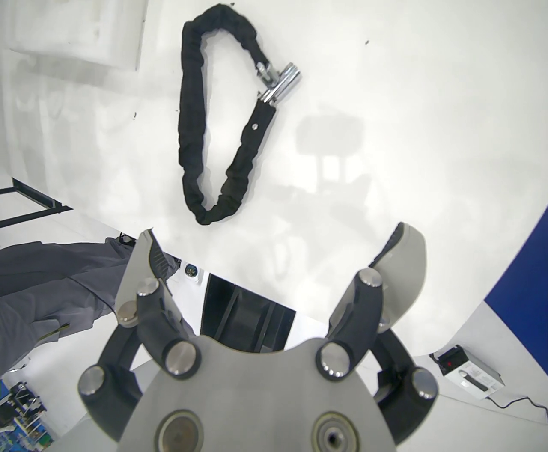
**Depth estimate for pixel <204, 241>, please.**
0.325 m.

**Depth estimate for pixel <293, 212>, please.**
0.267 m.

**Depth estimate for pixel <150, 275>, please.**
0.090 m.

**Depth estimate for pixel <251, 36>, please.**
0.202 m.

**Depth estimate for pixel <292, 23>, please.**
0.208 m.

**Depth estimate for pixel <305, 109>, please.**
0.229 m.

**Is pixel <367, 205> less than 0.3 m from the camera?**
Yes.

